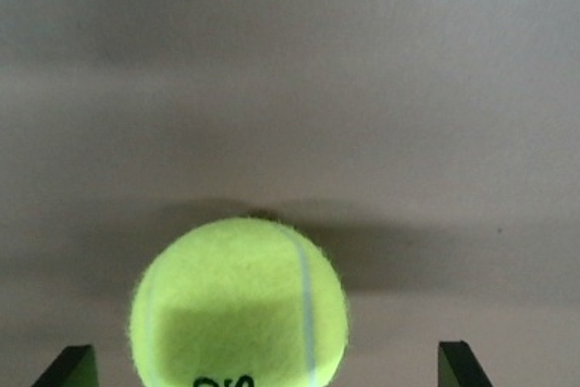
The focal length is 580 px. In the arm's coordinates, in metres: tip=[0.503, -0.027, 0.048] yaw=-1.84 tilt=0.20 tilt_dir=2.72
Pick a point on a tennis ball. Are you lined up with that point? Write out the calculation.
Tennis ball: pixel (238, 310)
Spot straight below the gripper: (269, 359)
Error right in the picture ≈ -0.007 m
Error up in the picture ≈ 0.018 m
Picture right, in the arm's axes = (cos(yaw), sin(yaw)) = (cos(-1.84), sin(-1.84)) = (-0.266, -0.964)
Picture up, in the arm's axes = (-sin(yaw), cos(yaw)) = (0.964, -0.266)
Move = error right × picture right + error up × picture up = -0.007 × (-0.266, -0.964) + 0.018 × (0.964, -0.266) = (0.019, 0.002) m
New position = tip + move = (0.503, -0.027) + (0.019, 0.002) = (0.522, -0.025) m
Distance to move = √(0.019² + 0.002²) = 0.019 m
Lined up (within 0.02 m)? 0.019 < 0.02, so yes
